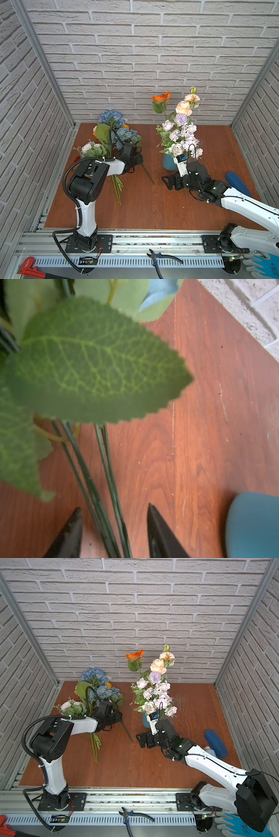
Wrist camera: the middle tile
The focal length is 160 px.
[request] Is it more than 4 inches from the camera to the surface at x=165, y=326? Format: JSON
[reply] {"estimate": true}
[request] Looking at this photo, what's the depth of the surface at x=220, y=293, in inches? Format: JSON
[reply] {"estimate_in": 13.0}
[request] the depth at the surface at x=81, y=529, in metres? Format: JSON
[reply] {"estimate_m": 0.081}
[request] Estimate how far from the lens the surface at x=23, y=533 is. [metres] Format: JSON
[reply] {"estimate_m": 0.077}
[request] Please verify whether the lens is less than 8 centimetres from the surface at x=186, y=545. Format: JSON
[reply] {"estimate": false}
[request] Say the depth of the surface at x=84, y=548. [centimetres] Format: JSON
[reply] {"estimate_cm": 9.5}
